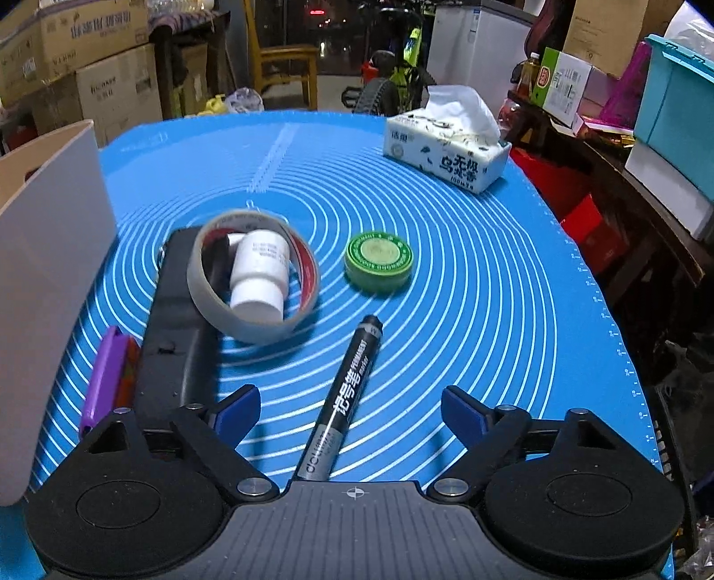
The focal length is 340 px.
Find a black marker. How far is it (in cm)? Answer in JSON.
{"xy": [346, 402], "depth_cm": 16.5}
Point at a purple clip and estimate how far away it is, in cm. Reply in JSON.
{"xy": [105, 375], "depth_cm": 13.5}
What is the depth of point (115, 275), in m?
0.229
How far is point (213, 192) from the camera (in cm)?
31.2
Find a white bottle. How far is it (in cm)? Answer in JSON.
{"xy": [259, 277], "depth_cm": 19.1}
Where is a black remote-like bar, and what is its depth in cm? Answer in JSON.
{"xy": [176, 312], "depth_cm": 17.6}
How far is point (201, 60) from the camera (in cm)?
111.2
